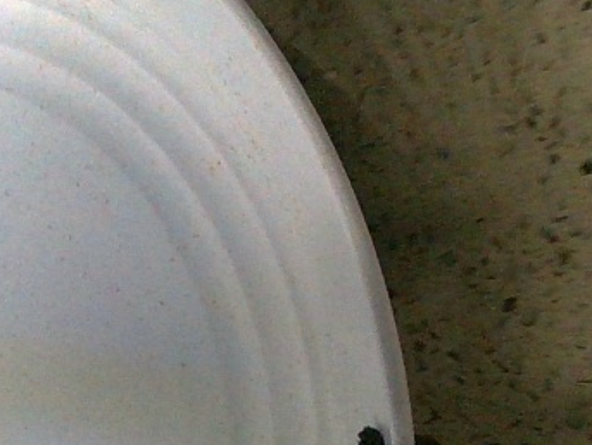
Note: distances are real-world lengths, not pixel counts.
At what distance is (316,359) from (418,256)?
2.5cm

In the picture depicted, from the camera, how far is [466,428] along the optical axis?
0.114m

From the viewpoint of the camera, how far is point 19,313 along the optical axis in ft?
0.437

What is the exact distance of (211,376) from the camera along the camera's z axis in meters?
0.120

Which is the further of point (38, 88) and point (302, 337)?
point (38, 88)

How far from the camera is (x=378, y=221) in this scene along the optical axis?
4.73 inches

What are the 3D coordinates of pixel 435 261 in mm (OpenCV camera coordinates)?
(24, 7, 118)

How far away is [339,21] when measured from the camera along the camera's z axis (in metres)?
0.126

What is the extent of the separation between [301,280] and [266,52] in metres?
0.036

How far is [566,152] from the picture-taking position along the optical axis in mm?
113

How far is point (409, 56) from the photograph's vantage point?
12.2cm

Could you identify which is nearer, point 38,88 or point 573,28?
point 573,28

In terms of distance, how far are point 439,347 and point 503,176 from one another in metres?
0.031

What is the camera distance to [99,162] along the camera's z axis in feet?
0.427

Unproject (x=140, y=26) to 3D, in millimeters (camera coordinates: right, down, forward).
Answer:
(-26, -33, 124)

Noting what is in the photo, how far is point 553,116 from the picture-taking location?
114 mm

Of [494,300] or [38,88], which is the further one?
[38,88]

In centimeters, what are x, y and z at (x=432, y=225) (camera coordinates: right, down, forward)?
(2.4, 0.1, 11.8)

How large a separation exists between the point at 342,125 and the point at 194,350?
4.8 centimetres

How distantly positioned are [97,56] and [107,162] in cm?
1.9

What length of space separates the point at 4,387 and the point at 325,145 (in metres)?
0.080
